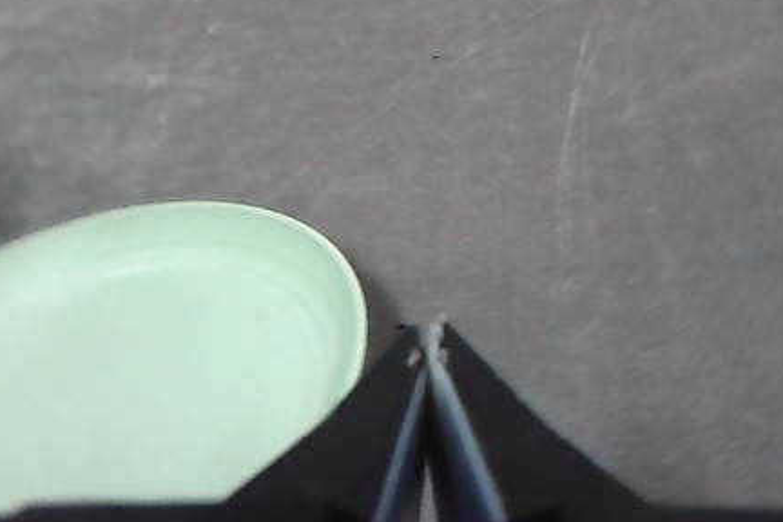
Query: Would moving the gripper 10cm in its pointing direction leave it still before the plate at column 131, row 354? Yes or no?
Result: Yes
Query: Left or right: where is the plate relative to the jaws?
Result: left
Query: Up-down offset from the TCP line to the plate, per the wrist camera? I need it in cm. Number only. Use signs: + is down.
Result: 10.2
